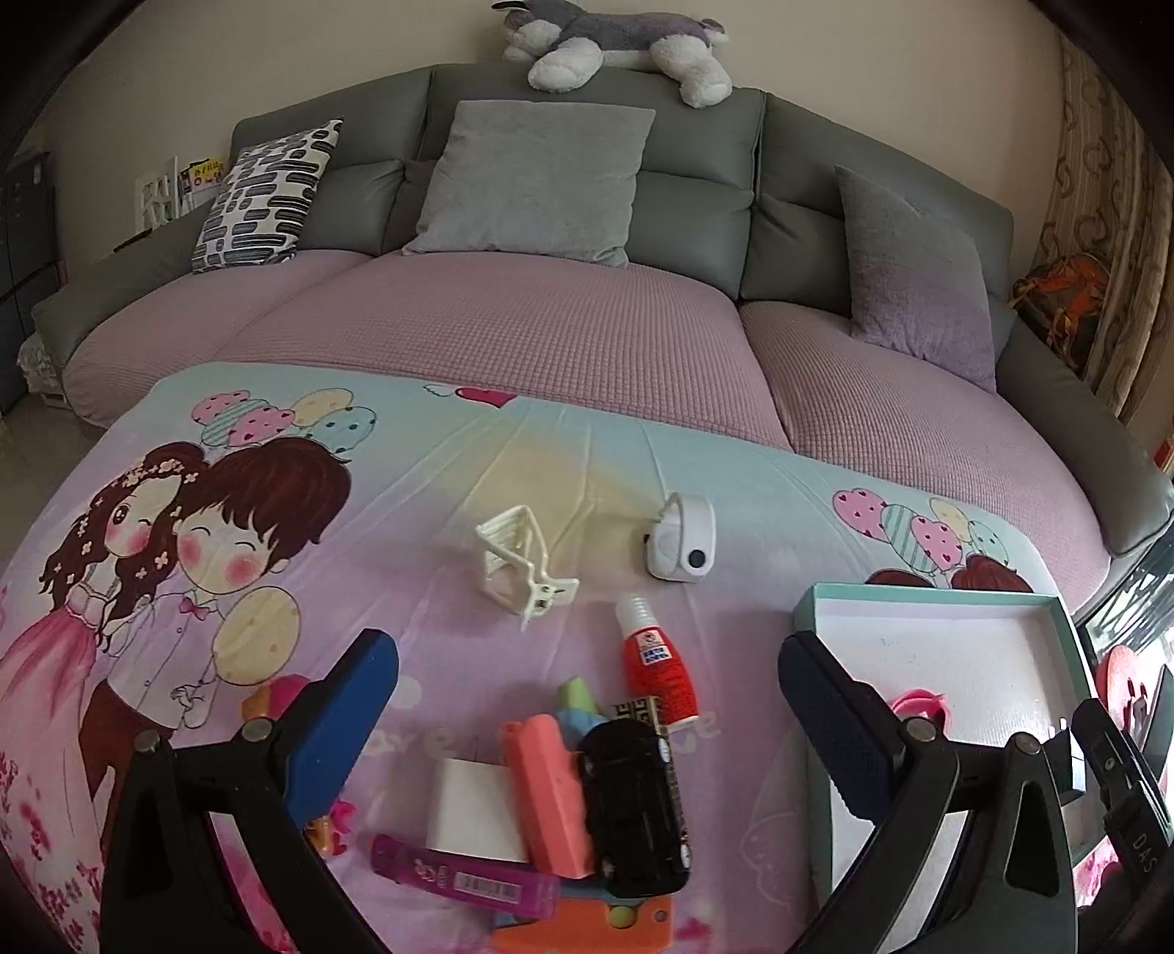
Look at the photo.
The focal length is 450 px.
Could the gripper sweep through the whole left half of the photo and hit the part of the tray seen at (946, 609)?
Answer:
no
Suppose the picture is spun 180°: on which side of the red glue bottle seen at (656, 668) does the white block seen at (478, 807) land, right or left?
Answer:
right
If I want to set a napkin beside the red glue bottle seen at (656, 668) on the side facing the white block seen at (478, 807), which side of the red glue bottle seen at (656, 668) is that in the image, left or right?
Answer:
left
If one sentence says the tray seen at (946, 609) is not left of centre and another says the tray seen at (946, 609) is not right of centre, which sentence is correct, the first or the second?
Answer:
the first
